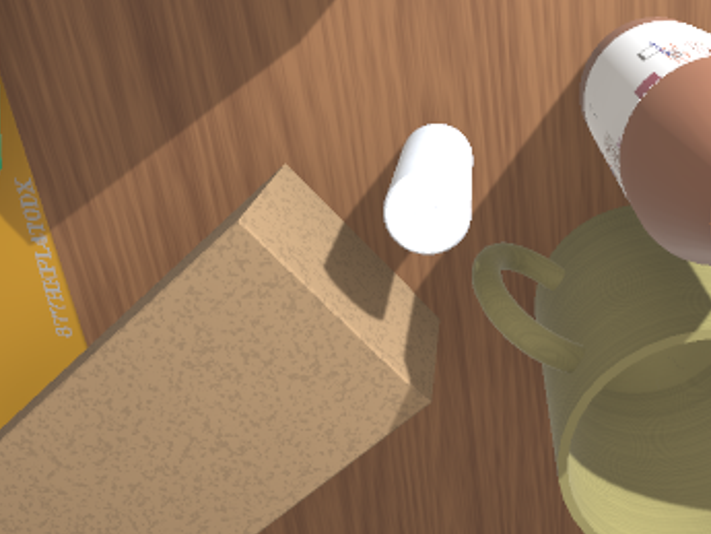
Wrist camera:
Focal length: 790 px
Of the box seen at <190, 423> and the cylinder seen at <431, 190>, the one nearer the lens is the cylinder.
Seen from the camera, pixel <543, 147> lies at a depth of 11.9 in.
Seen from the camera, pixel <421, 56> lies at a depth of 11.6 in.
The range from the camera to the mug seen at <681, 415> is 12.2 in.
